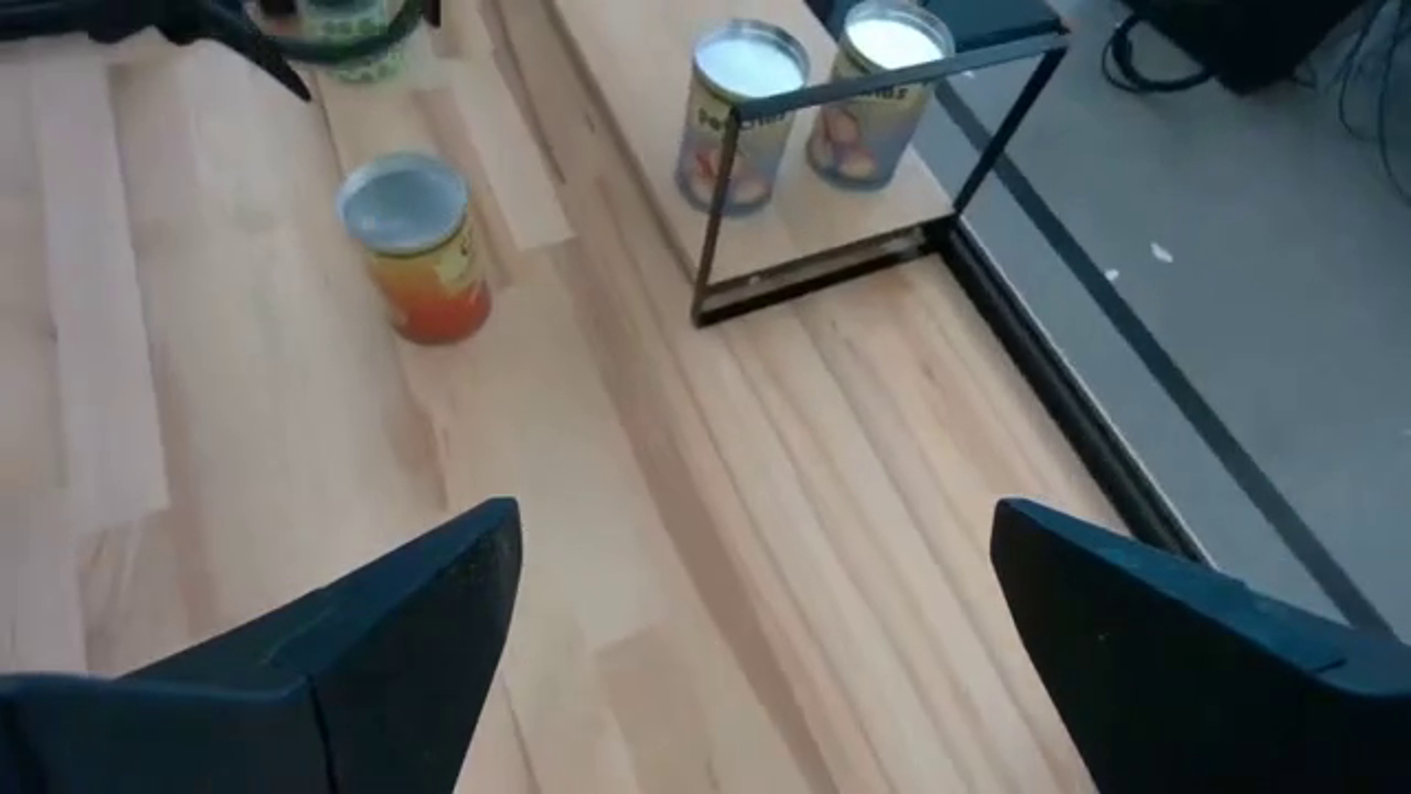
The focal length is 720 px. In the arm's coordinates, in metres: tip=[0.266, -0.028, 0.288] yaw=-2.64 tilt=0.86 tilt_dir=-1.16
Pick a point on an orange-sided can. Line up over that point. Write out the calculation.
Orange-sided can: pixel (413, 250)
Where the gripper would land: (661, 710)
Error right in the image ≈ -0.140 m
Error up in the image ≈ 0.211 m
Image right, in the arm's axes = (cos(yaw), sin(yaw)) = (cos(-2.64), sin(-2.64)) = (-0.877, -0.481)
Image up, in the arm's axes = (-sin(yaw), cos(yaw)) = (0.481, -0.877)
Move = error right × image right + error up × image up = -0.140 × (-0.877, -0.481) + 0.211 × (0.481, -0.877) = (0.224, -0.118) m
New position = tip + move = (0.266, -0.028) + (0.224, -0.118) = (0.490, -0.146) m
Distance to move = √(0.224² + (-0.118)²) = 0.253 m
Lined up to begin with (within 0.02 m)? 0.253 ≥ 0.02, so no
